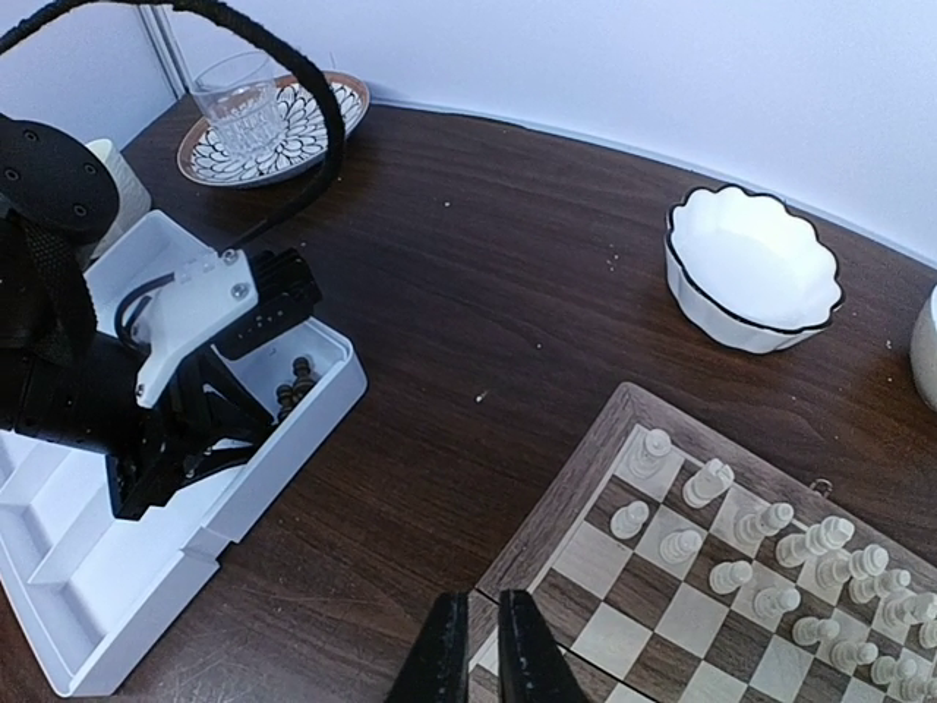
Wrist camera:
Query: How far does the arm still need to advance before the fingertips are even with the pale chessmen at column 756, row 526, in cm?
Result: About 9 cm along the axis.
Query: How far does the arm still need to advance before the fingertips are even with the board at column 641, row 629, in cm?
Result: About 7 cm along the axis.
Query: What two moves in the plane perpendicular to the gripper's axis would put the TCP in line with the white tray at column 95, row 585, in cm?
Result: To line the gripper up with the white tray at column 95, row 585 in its own frame, it should move 25 cm to the left and 15 cm down.
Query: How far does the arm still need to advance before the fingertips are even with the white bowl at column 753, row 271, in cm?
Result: About 27 cm along the axis.
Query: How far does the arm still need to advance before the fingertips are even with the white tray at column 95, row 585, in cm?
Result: About 9 cm along the axis.
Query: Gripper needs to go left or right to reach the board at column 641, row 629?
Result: That's right.
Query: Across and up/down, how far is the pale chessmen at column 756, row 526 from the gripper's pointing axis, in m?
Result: Move the gripper 0.13 m to the right and 0.08 m down.
